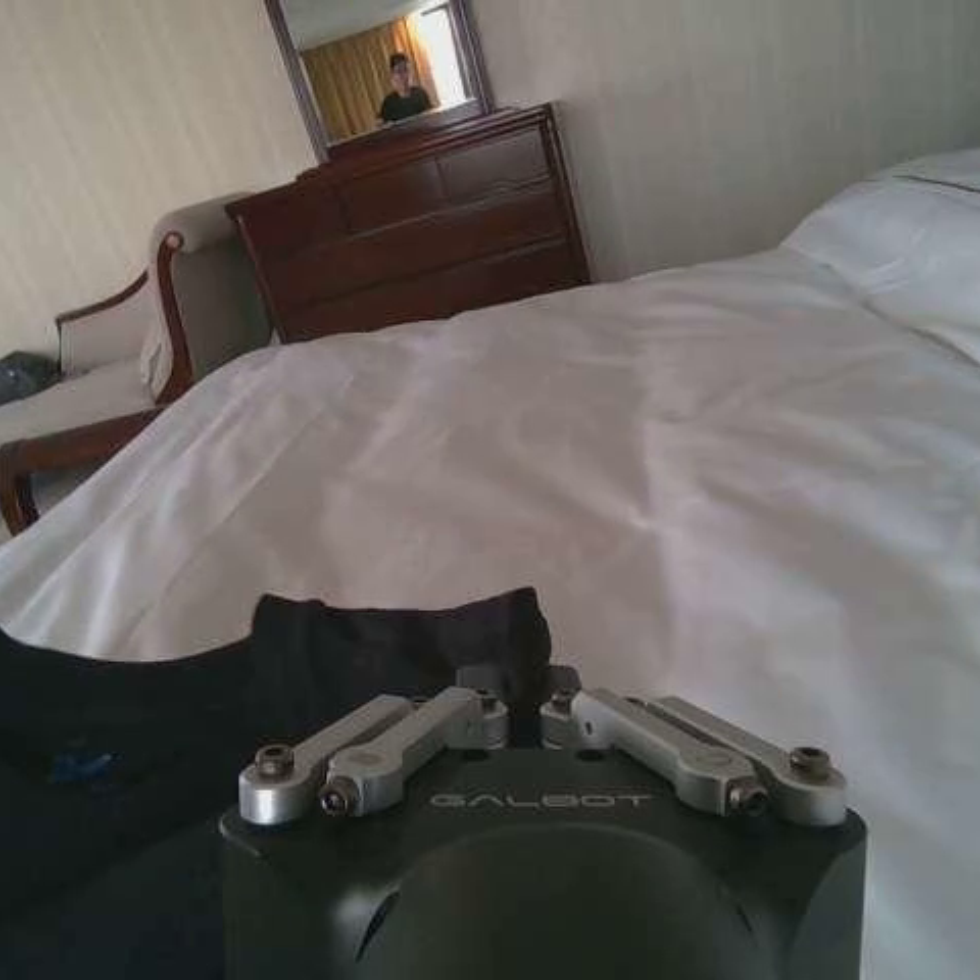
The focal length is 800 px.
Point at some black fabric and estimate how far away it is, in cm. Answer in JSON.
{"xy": [19, 376], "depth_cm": 334.5}
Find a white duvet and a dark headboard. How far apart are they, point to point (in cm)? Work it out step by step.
White duvet: at (780, 505), depth: about 49.7 cm
Dark headboard: at (439, 223), depth: about 266.8 cm
Offset across the image: about 97.4 cm
Depth offset = 266.8 - 49.7 = 217.1 cm
Distance = sqrt(offset across the image^2 + depth offset^2) = sqrt(97.4^2 + 217.1^2) = 237.9 cm
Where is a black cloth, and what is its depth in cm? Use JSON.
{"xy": [399, 107], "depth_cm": 294.0}
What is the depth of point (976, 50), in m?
2.609
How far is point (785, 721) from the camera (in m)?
0.357
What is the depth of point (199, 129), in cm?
310.0
